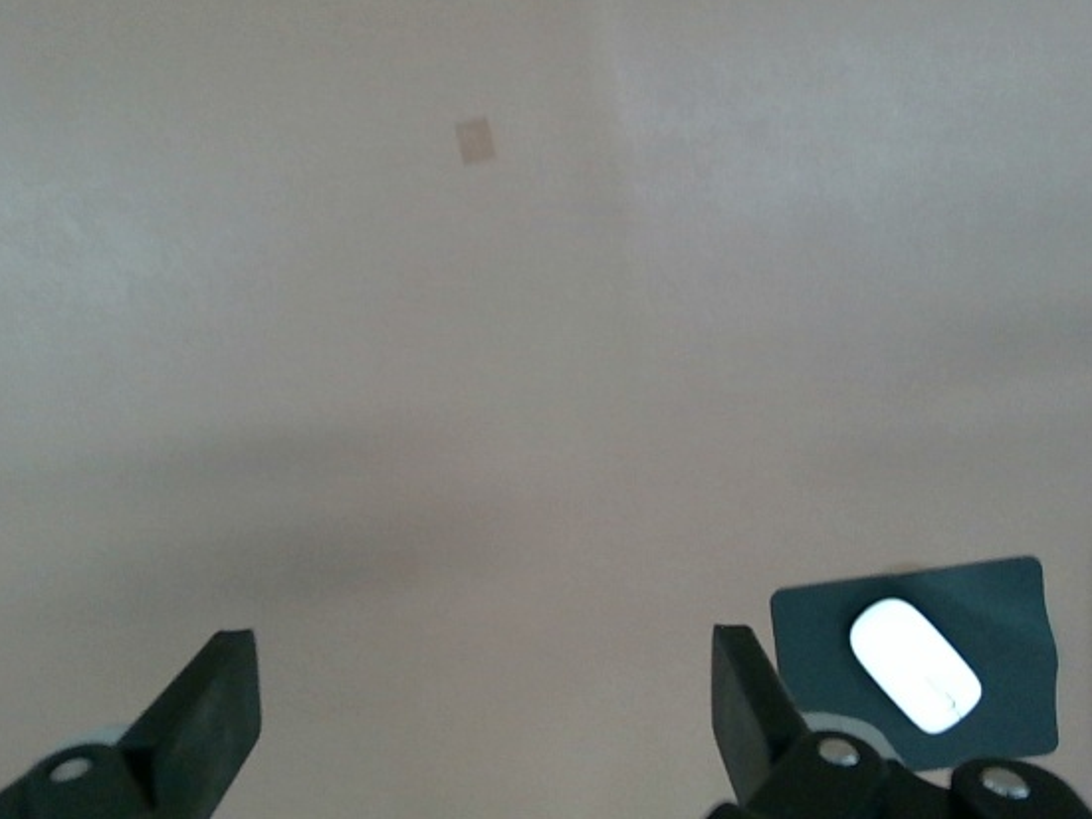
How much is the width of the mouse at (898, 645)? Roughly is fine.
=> 0.06 metres
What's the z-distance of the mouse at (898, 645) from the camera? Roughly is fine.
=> 0.55 metres
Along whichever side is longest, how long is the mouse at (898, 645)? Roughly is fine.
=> 0.11 metres
